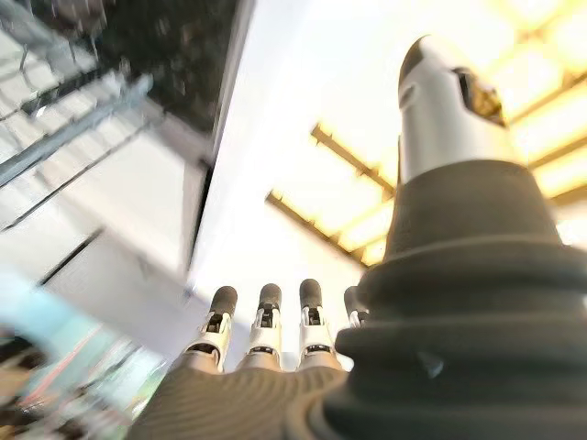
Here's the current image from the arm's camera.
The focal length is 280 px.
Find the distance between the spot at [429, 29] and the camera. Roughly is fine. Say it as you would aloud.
twenty-six inches

